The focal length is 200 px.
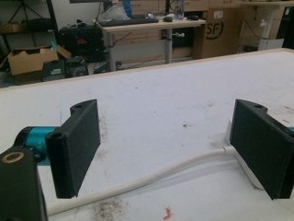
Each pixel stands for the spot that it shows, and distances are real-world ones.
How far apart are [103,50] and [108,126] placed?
2.568 metres

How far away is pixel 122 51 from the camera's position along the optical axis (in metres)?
1.891

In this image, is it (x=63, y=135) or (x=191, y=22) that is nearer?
(x=63, y=135)

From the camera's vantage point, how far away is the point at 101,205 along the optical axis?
0.606 feet

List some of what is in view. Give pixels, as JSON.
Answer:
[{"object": "round white cable", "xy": [137, 180]}]

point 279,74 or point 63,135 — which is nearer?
point 63,135

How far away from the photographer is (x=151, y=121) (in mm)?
302

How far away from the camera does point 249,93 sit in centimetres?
37.1

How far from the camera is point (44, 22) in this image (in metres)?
2.589

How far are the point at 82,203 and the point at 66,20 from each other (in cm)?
306.4

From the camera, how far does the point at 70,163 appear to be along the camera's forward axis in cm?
7.1

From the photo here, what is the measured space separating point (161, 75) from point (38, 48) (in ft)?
8.318

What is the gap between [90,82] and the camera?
442mm

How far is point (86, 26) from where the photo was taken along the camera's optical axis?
258.9 centimetres

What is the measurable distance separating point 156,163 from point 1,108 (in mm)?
303

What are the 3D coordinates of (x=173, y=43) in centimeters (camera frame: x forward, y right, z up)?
(264.4, 36.1, 88.5)

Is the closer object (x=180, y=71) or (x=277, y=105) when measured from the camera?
(x=277, y=105)

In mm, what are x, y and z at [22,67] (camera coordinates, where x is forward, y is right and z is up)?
(2094, -1310, 450)
